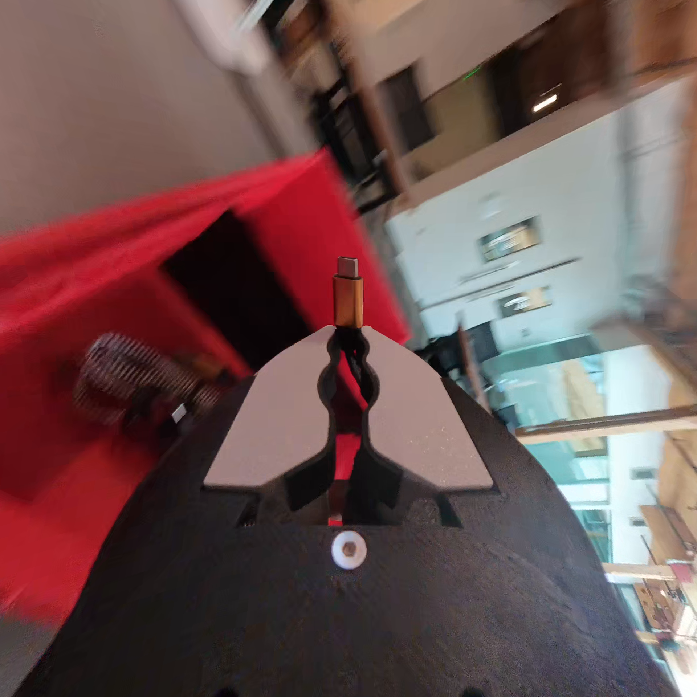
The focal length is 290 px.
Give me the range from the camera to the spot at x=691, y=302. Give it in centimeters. about 379 centimeters
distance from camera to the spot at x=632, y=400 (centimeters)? about 486 centimeters
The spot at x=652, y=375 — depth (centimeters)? about 452 centimeters
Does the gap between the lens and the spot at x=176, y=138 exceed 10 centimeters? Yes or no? yes
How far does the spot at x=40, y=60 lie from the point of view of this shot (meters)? about 0.17 meters
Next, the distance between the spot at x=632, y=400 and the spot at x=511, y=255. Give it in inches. about 127 inches
